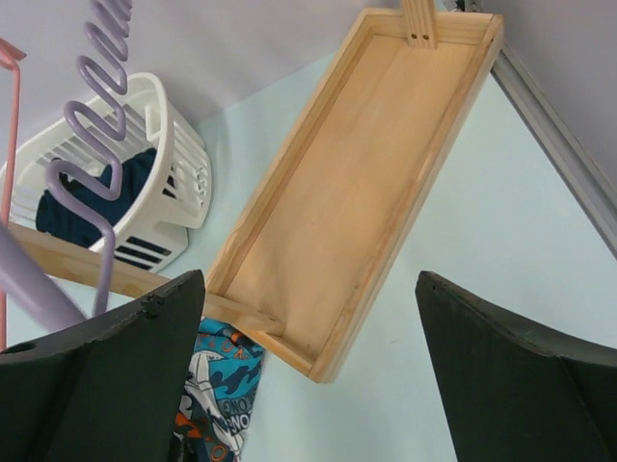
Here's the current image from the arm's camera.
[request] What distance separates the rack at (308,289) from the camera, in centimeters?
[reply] about 55.1 cm
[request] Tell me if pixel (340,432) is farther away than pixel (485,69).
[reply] no
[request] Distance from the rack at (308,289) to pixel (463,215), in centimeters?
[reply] about 23.8 cm
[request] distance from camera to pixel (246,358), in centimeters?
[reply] about 51.5 cm
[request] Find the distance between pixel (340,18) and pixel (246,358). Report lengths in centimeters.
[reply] about 59.1 cm
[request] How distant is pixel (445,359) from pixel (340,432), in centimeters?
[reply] about 41.0 cm
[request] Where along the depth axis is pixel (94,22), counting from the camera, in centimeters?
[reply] about 57.3 cm
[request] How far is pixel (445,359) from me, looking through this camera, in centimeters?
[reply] about 11.7 cm
